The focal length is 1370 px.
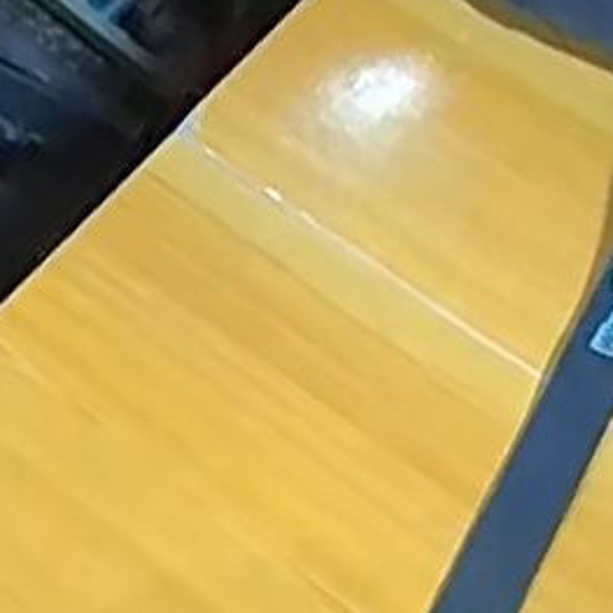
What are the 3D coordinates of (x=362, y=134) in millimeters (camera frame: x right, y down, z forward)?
(17, -53, 428)

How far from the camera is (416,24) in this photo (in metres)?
0.443

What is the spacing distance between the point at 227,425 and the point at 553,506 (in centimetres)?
9.0

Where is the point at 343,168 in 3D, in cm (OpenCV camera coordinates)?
(1.2, -4.2, 42.3)

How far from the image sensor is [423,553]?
34.9 cm

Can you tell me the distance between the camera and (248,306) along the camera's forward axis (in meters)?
0.389

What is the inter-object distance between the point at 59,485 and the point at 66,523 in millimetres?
11

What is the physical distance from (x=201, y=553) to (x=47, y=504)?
0.042 m

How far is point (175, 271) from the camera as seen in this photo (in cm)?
39.4

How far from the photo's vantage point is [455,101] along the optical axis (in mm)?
433

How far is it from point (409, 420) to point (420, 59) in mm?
128

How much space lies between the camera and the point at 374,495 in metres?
0.359

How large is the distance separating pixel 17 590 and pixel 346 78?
0.621ft

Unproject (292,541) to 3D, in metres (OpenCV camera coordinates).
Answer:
(-0.004, 0.061, 0.352)

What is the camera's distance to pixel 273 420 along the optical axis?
0.372 m

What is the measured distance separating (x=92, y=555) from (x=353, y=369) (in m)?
0.088

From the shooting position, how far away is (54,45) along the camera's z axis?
3.796ft

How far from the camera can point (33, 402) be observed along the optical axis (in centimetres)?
37.1
